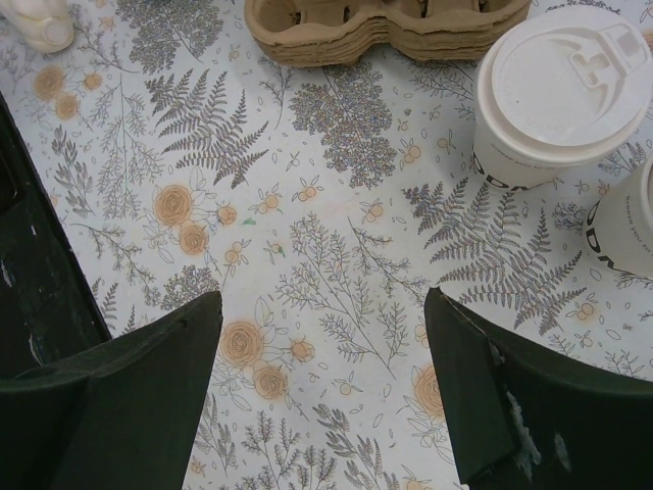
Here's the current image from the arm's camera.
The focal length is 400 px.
Please determine how far apart the spot at pixel (544, 93) and the spot at pixel (544, 34) are. Measure in centimeters. Digits only.
Answer: 3.5
What distance separates the spot at pixel (544, 93) from the camera? Measure in centimeters. Digits only.
Answer: 21.4
Check whether the distance from the camera to the spot at pixel (544, 34) is below 44 centimetres. True or false?
Answer: True
Checking: how far is the spot at pixel (522, 183) from my camera right now? Measure in centimeters. Digits only.
Answer: 28.2
